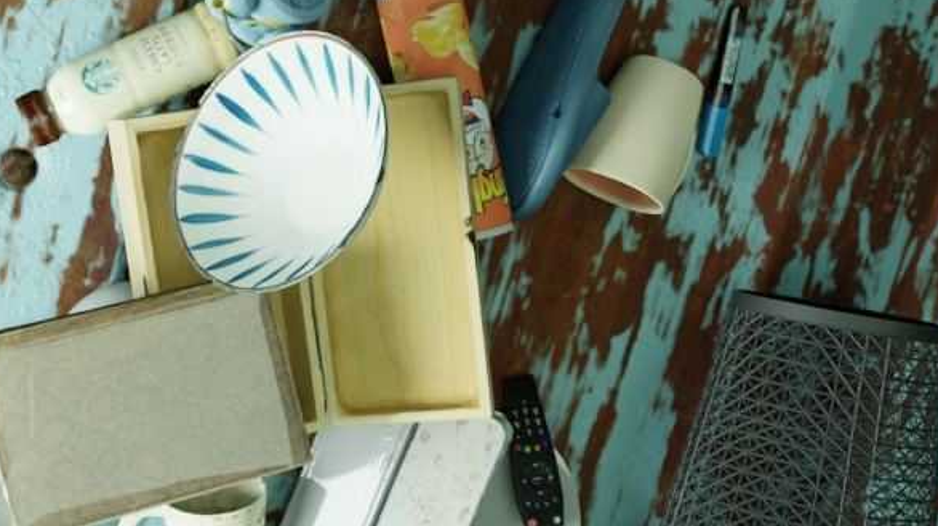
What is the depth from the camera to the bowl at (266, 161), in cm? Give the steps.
Edge pixels: (280, 35), (280, 288)
Physical span across the line of sight ≈ 16.7 cm
Span in pixels = 288 − 35 = 253 px
Focal length ≈ 1470 px
Distance from the camera = focal length × physical span ÷ span in pixels = 1470 × 16.7 ÷ 253 = 97.0 cm
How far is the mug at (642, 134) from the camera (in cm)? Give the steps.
Edge pixels: (680, 65), (609, 203)
Physical span across the line of sight ≈ 12.1 cm
Span in pixels = √((680 − 609)² + (203 − 65)²) = 155 px
Distance from the camera = focal length × physical span ÷ span in pixels = 1470 × 12.1 ÷ 155 = 114.8 cm
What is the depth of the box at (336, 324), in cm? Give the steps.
Edge pixels: (131, 283), (475, 247)
Physical span across the line of sight ≈ 25.0 cm
Span in pixels = √((475 − 131)² + (283 − 247)²) = 346 px
Distance from the camera = focal length × physical span ÷ span in pixels = 1470 × 25.0 ÷ 346 = 106.2 cm
